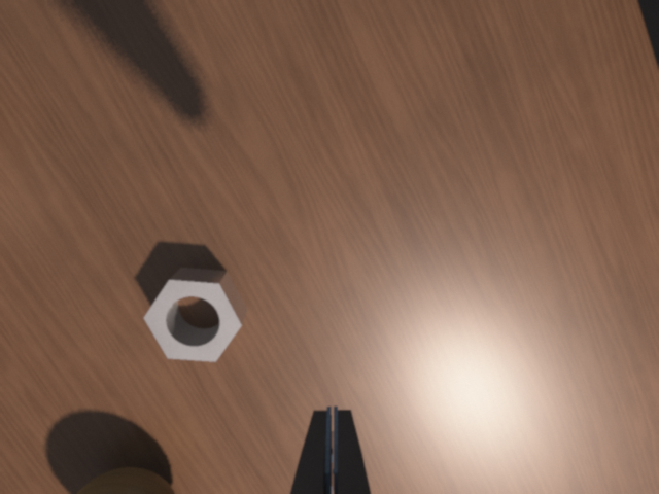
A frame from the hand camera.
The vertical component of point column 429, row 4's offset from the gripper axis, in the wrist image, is 12.7 centimeters up.
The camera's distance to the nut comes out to 23.2 centimeters.
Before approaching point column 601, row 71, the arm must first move 12.1 centimeters right and 9.9 centimeters up.
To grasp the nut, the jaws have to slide left.
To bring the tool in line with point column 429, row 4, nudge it right.
